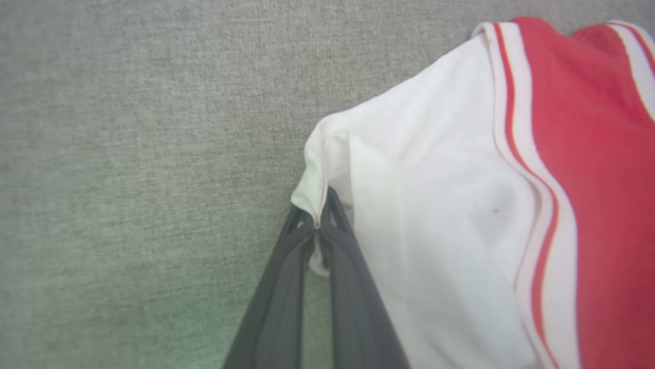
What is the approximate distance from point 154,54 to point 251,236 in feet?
0.26

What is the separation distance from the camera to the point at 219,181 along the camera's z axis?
0.09 metres

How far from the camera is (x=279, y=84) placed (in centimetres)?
9.9

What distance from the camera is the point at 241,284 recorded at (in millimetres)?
93

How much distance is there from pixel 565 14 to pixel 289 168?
166 mm

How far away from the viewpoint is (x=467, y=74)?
109 millimetres

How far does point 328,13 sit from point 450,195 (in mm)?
91

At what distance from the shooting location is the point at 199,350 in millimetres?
91

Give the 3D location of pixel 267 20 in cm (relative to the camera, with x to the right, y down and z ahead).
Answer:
(-2.3, -6.4, 10.0)

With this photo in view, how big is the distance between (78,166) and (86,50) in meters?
0.04

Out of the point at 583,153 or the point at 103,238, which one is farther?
the point at 583,153

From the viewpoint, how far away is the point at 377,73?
4.12 inches

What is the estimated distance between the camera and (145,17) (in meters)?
0.09

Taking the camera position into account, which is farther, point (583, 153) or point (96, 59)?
point (583, 153)

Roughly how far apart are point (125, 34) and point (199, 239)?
8.4 centimetres

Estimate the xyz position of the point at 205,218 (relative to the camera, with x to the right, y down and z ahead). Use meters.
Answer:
(-0.044, 0.015, 0.092)

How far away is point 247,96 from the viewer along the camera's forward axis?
0.10 m

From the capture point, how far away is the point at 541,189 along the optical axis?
11.0cm

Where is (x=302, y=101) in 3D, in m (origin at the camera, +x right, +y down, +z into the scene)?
(-0.009, -0.030, 0.099)

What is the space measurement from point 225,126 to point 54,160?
0.207 feet

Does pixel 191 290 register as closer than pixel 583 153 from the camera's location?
Yes
